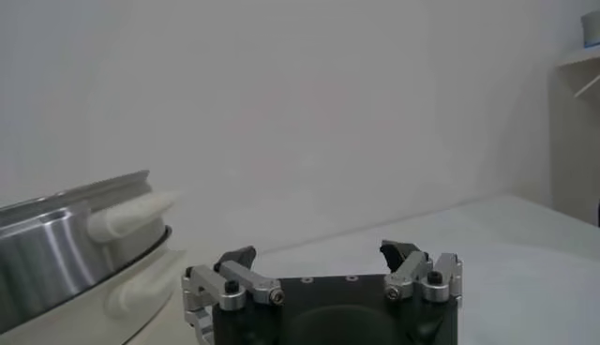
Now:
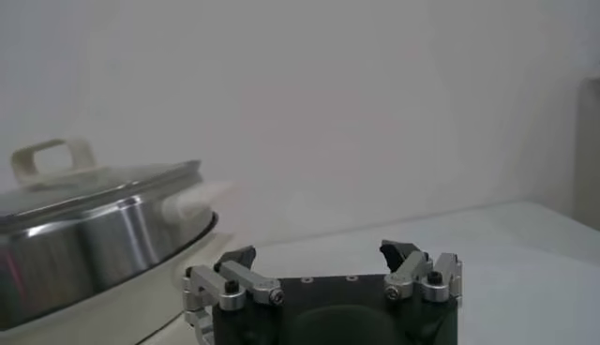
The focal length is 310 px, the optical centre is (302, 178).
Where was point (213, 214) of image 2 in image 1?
[166, 227]
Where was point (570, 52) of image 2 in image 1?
[539, 40]
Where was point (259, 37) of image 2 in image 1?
[222, 40]
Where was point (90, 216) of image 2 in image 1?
[4, 233]
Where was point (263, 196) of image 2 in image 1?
[237, 206]
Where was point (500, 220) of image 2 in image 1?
[483, 216]
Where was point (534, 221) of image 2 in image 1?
[518, 215]
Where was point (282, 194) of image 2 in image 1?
[257, 203]
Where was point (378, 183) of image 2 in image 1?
[356, 185]
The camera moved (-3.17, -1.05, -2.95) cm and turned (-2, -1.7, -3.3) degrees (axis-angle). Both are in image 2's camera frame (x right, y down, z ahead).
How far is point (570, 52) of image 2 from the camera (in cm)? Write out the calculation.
Same point in image 1: (539, 40)
Lens distortion: small
Without the rotation = (539, 40) rotated by (2, 1.7, 3.3) degrees = (566, 38)
Disparity in y = 38 − 52 = -14 px
Pixels from centre = 38 − 178 = -140 px
Depth = (focal length × move down − pixels from centre × move ahead) ÷ disparity = (310 × (-1.05) − (-140) × (-2.95)) ÷ (-14) = (-325.5 − 413) ÷ (-14) = -738.5 ÷ (-14) = 52.8 cm
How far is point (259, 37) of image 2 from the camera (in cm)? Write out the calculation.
Same point in image 1: (222, 40)
Lens distortion: small
Without the rotation = (222, 40) rotated by (2, 1.7, 3.3) degrees = (239, 24)
Disparity in x = 239 − 259 = -20 px
Pixels from centre = 239 − 302 = -63 px
Depth = (focal length × move right − pixels from centre × move ahead) ÷ disparity = (310 × (-3.17) − (-63) × (-2.95)) ÷ (-20) = (-982.7 − 185.85) ÷ (-20) = -1168.55 ÷ (-20) = 58.4 cm
